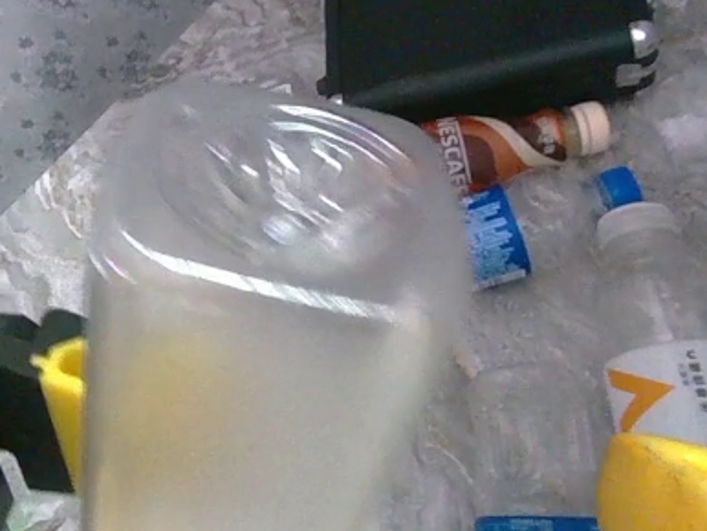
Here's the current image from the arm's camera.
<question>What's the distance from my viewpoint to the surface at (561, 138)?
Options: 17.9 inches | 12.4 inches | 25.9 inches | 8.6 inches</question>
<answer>17.9 inches</answer>
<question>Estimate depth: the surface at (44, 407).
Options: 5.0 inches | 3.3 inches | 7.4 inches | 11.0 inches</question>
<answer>7.4 inches</answer>
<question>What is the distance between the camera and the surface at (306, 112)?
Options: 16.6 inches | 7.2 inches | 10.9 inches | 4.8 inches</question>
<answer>4.8 inches</answer>
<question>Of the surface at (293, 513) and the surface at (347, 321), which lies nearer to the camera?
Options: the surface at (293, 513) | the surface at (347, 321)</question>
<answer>the surface at (347, 321)</answer>
